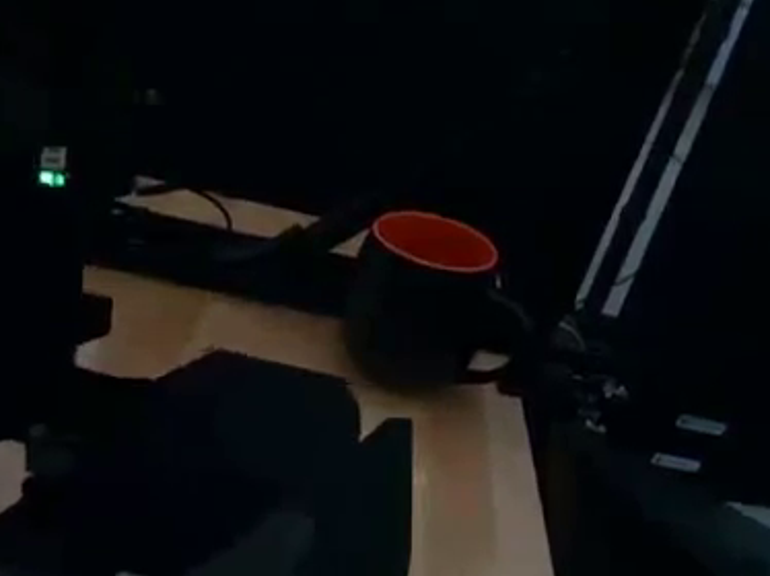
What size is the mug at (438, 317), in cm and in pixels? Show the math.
True size ≈ 12.2 cm
Edge pixels: (422, 387), (460, 223)
Size in pixels = √((460 − 422)² + (387 − 223)²) = 168 px
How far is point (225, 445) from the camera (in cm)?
12.1
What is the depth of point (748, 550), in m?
0.064
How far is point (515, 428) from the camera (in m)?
0.485
